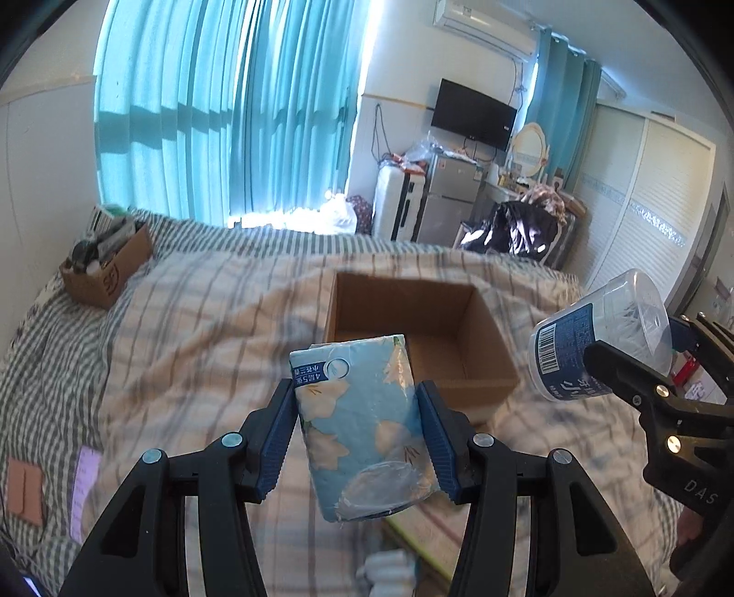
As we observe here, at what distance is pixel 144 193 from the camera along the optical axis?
31.97 inches

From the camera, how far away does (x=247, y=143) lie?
1.817 metres

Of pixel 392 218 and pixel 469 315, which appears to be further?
pixel 392 218

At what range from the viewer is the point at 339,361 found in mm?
113

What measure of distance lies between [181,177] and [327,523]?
5.004 feet

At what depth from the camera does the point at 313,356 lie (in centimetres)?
11.3

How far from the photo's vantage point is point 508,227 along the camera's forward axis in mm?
1322

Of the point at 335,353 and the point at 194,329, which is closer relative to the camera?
the point at 335,353

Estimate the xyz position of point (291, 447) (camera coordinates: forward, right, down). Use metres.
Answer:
(0.257, -0.065, 0.133)

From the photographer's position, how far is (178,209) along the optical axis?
112.6 centimetres

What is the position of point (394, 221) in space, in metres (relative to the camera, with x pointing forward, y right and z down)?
(1.934, 0.275, -0.669)

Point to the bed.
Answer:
(184, 312)

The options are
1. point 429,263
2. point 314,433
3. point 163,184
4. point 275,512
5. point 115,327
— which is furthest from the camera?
point 163,184

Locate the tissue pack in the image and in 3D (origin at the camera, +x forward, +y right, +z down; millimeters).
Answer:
(363, 427), at (101, 3, 43)

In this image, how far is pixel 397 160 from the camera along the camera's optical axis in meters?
1.828

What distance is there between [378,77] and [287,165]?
102.6 centimetres

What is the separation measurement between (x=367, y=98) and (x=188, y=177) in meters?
1.416

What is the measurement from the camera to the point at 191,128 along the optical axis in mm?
1044

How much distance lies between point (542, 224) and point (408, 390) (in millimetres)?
1558
